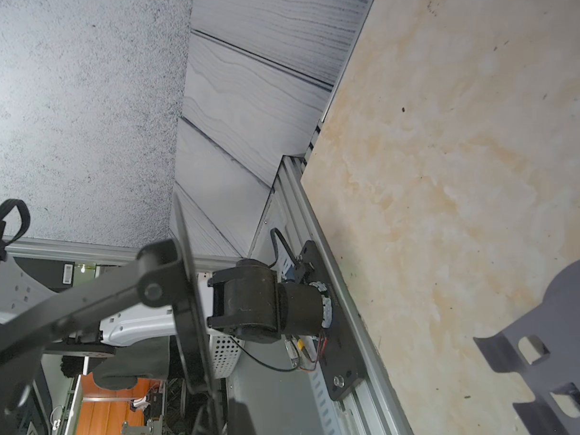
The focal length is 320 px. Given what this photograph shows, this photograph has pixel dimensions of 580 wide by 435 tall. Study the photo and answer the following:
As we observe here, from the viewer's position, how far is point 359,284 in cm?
38.2

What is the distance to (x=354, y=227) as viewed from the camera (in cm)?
40.2

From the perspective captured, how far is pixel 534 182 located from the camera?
0.239 meters

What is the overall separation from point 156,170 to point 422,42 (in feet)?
1.468

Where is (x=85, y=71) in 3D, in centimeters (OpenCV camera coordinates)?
(-31.3, -20.9, 44.5)

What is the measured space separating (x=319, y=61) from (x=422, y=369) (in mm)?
417

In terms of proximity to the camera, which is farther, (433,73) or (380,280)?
(380,280)

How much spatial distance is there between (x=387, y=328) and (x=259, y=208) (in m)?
0.393

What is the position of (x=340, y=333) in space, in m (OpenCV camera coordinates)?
(0.054, 0.125, 0.382)

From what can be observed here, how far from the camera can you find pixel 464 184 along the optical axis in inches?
11.09

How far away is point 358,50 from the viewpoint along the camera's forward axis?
17.12 inches

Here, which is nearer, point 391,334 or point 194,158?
point 391,334

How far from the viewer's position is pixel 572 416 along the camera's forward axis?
0.652ft

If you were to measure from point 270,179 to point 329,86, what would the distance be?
0.187 metres

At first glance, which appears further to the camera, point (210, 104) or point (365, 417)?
point (210, 104)

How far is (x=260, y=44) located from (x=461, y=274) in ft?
1.294

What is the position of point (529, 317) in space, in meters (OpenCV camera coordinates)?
(0.135, 0.054, 0.216)

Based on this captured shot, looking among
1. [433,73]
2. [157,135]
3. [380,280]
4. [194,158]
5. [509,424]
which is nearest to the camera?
[509,424]

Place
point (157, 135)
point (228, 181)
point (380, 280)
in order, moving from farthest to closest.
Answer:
point (228, 181), point (157, 135), point (380, 280)

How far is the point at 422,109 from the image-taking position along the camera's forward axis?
0.331m

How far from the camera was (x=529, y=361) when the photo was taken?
0.713ft

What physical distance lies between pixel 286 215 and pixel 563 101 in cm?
38.4

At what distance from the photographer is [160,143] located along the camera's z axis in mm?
545
